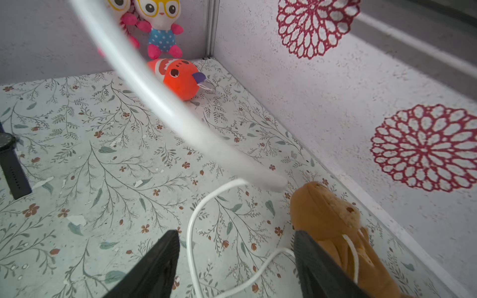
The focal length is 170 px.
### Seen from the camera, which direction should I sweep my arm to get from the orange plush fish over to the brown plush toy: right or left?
right

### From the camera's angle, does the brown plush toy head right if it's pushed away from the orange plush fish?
yes

